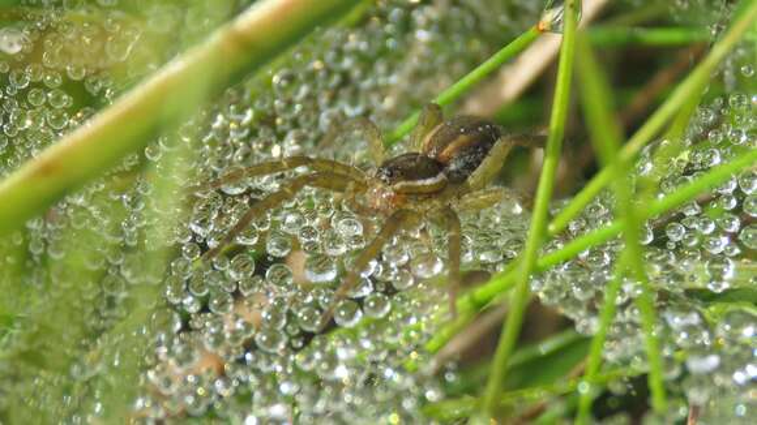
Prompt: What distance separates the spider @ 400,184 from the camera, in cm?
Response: 6.7 centimetres

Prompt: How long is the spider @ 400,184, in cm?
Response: 2.0 centimetres

